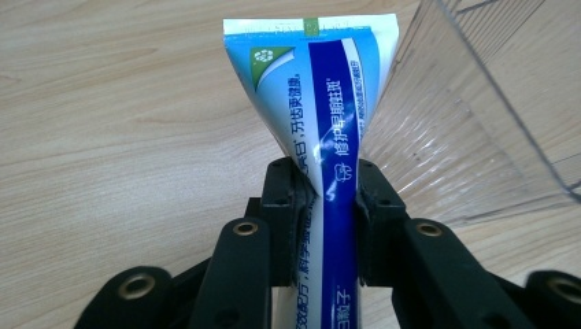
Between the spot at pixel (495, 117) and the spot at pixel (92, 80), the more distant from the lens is the spot at pixel (92, 80).
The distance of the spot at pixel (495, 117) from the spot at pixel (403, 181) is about 0.078 meters.
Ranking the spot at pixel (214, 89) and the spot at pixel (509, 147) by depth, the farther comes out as the spot at pixel (214, 89).
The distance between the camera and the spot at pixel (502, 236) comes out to 0.195 meters.
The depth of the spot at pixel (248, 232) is 0.071 meters.
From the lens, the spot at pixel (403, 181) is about 0.173 meters away.
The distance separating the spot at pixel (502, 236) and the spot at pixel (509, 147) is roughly 0.129 meters.
